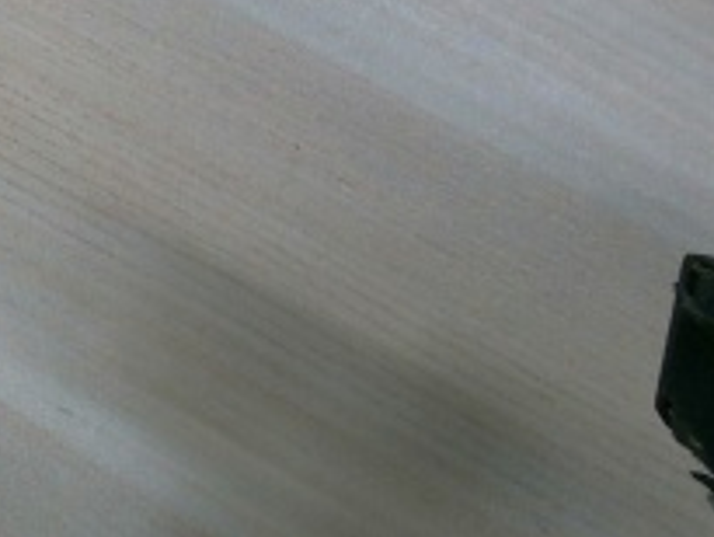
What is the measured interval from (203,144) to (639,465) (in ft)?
0.305

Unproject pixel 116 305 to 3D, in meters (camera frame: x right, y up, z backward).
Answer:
(-0.043, -0.007, -0.130)

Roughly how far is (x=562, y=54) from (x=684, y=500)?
7.9 cm

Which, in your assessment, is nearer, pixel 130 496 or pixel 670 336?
pixel 670 336

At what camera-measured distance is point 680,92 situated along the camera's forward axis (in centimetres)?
14.1

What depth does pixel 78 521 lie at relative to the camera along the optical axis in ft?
0.421

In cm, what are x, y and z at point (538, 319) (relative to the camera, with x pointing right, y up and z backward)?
(3.1, -0.9, -13.7)

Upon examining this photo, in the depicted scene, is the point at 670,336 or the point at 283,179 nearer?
the point at 670,336

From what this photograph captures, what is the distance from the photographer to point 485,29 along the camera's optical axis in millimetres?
139

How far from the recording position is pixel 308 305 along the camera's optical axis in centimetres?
13.4

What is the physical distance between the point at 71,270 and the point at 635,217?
0.327ft

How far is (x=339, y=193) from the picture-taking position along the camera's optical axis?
13.5cm

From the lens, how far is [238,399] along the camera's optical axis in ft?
0.433

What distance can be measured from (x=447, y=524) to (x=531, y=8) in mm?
92

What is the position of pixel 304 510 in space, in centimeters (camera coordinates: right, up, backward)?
(-0.9, -4.2, -13.2)

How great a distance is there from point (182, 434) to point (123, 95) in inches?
2.42

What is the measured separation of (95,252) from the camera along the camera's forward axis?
0.130m

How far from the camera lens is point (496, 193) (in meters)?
0.138

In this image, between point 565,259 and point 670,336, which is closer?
point 670,336

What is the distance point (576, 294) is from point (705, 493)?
0.128ft

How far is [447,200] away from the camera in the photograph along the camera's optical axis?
13.7 centimetres
